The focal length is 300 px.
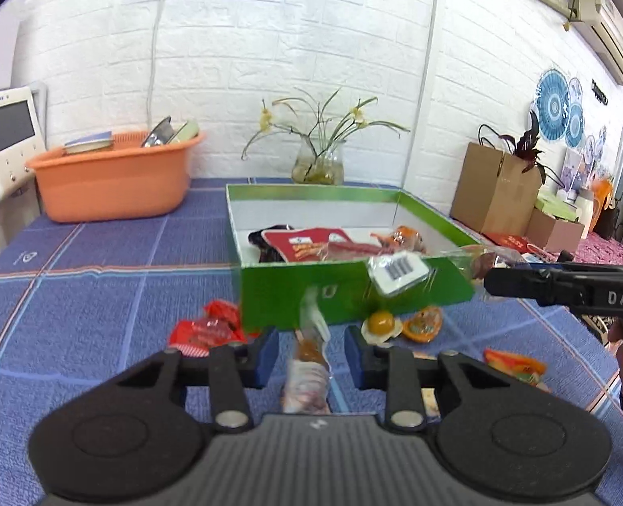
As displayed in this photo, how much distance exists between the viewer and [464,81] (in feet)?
2.214

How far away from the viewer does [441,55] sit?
623 mm

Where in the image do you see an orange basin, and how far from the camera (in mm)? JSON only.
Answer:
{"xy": [111, 185], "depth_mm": 362}

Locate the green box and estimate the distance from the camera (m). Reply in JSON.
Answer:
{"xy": [292, 298], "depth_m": 0.237}

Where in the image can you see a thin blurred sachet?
(310, 346)

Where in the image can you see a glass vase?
[318,161]

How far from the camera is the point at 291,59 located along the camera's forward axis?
56.5cm

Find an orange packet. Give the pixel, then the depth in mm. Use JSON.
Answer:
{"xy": [516, 364], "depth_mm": 225}

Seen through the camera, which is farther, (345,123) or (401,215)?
(345,123)

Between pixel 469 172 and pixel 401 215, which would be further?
pixel 469 172

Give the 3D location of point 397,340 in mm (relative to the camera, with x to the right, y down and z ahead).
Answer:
(78, 80, 257)

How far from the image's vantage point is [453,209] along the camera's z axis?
2.851 ft

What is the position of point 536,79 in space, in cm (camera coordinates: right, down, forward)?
(80.4, -63.7, 70.7)

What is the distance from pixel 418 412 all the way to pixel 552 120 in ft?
4.358

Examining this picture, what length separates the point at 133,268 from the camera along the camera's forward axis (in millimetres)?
304

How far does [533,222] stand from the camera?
78.8 centimetres

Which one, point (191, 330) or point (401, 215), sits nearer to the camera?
point (191, 330)

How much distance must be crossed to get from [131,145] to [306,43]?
1.463 ft

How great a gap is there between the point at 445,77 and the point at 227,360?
0.865 meters

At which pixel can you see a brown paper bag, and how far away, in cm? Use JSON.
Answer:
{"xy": [492, 189], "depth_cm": 71.1}

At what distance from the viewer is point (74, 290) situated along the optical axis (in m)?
0.250

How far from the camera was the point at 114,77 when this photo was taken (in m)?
0.465
